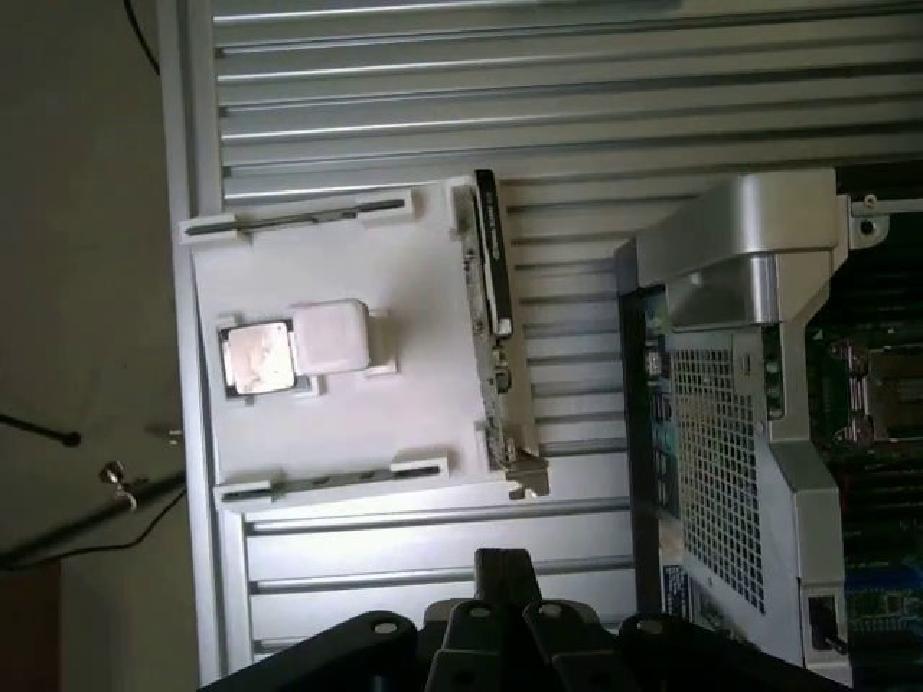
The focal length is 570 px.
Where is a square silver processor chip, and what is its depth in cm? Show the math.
Position in the image: (260, 358)
Edges: (254, 325), (263, 392)
Span in pixels = √((263 − 254)² + (392 − 325)²) = 68 px
Actual span ≈ 4.2 cm
Distance = focal length × actual span / span in pixels = 570 × 4.2 / 68 = 35.2 cm
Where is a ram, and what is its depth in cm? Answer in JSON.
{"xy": [491, 303], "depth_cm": 29.5}
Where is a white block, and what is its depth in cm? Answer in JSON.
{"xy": [339, 339], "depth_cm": 22.5}
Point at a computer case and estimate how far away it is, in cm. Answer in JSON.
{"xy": [720, 260], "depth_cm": 22.5}
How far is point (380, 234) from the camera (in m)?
0.367
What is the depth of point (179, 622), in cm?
123.0
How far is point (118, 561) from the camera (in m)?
1.237
